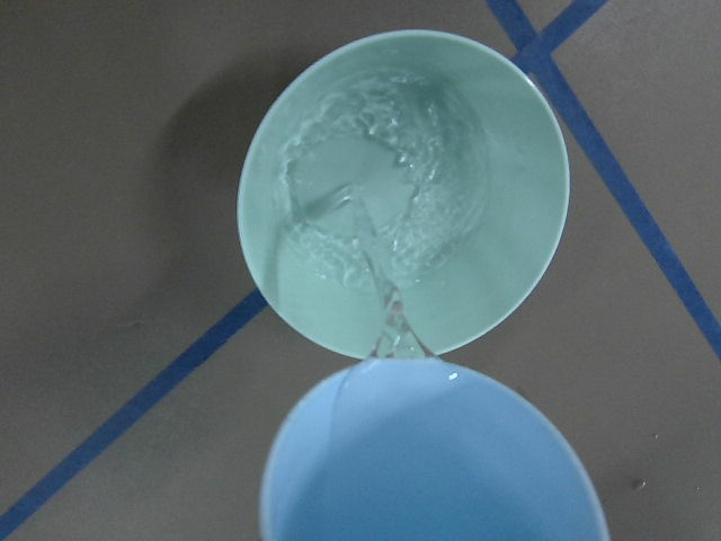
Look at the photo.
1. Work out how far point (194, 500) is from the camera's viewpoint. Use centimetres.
About 26.7 cm.
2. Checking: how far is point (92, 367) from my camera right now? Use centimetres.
Looks like 23.2 cm.
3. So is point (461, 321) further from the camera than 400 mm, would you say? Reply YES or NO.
NO
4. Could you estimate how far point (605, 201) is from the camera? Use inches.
About 9.6 in.
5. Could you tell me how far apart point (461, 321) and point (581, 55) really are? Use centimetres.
Estimated: 12.2 cm.
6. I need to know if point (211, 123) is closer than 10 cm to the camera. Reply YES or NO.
NO
